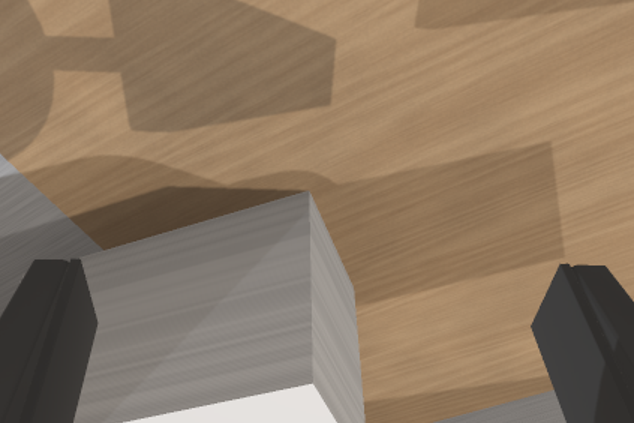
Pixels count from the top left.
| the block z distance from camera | 16.2 cm. |
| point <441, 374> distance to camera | 26.4 cm. |
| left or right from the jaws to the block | Left. |
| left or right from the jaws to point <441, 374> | Right. |
